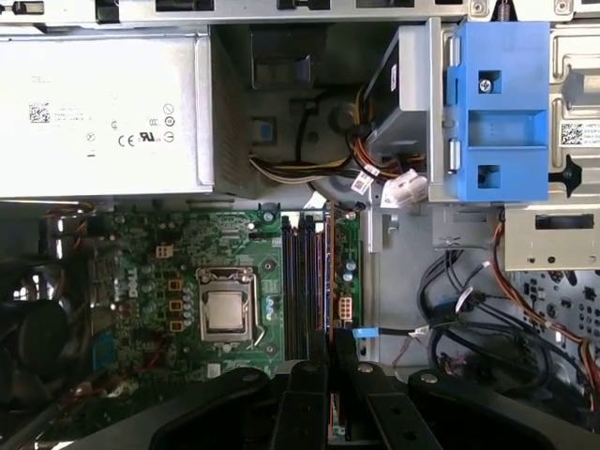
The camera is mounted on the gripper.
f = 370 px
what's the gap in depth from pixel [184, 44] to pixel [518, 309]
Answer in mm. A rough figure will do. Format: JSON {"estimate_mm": 158}
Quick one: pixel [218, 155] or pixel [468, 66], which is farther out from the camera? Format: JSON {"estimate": "pixel [218, 155]"}
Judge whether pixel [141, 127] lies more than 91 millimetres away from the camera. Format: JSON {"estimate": true}
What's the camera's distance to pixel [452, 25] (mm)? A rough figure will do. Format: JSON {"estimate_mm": 175}
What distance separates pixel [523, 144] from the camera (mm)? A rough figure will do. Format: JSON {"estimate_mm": 174}
